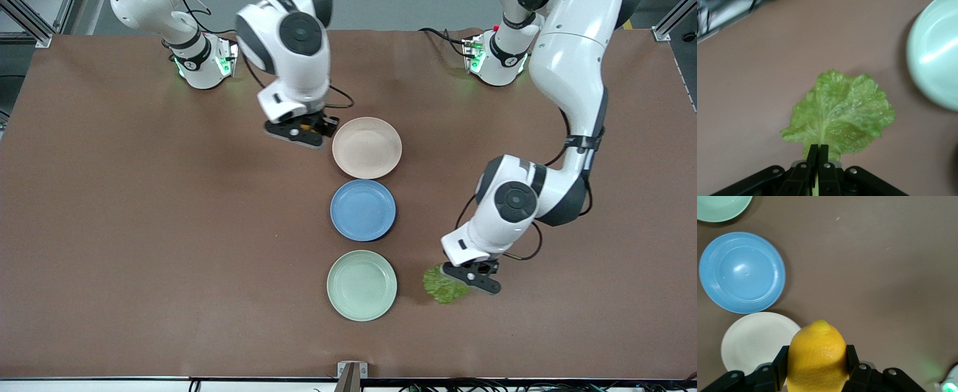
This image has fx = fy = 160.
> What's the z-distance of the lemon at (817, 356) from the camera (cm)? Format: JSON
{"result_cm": 13.5}
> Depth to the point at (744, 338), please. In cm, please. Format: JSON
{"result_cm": 41.2}
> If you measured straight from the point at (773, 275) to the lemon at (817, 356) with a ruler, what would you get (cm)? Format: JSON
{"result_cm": 31.3}
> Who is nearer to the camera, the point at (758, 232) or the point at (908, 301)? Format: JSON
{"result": "point at (758, 232)"}
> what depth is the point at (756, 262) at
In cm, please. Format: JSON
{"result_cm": 39.0}
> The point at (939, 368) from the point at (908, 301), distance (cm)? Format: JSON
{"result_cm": 27.4}
